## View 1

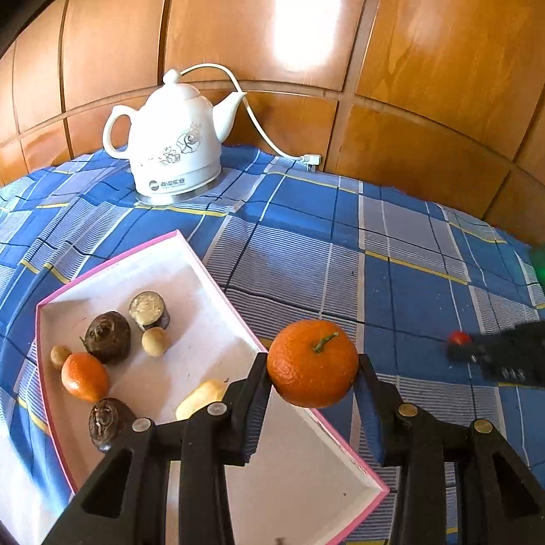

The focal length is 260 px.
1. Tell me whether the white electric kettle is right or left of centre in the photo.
Left
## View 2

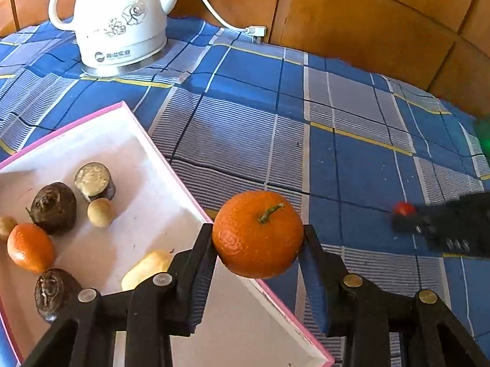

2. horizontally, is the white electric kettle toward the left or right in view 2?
Left
